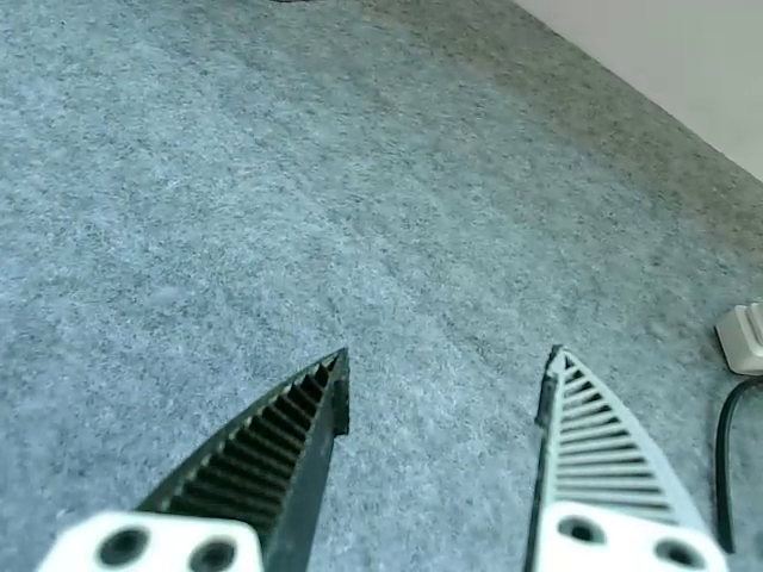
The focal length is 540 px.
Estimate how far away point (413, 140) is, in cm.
31.9
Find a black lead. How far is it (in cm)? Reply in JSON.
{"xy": [724, 458], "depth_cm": 22.5}
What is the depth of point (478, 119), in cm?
35.1
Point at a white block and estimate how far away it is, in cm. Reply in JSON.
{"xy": [745, 337], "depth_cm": 25.7}
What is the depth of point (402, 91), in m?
0.349
